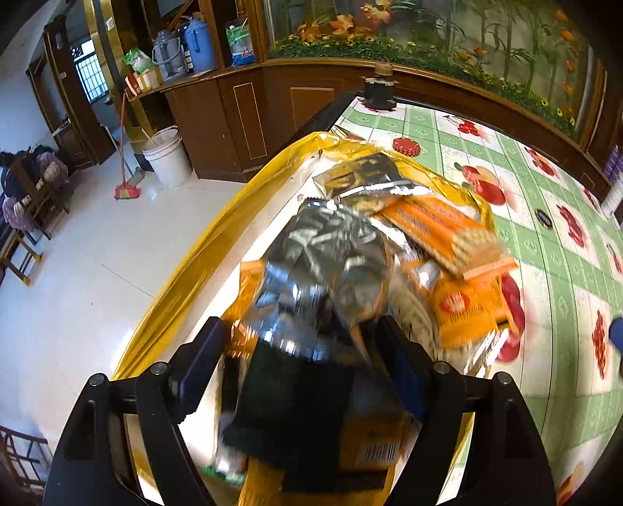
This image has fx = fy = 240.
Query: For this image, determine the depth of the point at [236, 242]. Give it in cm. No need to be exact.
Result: 17
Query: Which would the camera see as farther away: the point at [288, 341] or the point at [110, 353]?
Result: point at [110, 353]
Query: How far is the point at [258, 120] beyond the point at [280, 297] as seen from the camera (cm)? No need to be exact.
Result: 109
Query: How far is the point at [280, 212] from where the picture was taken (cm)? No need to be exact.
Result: 21
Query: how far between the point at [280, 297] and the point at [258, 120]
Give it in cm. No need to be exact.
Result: 135
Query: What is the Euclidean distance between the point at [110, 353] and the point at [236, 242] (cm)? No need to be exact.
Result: 128
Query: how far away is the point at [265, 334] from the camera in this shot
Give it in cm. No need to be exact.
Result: 9
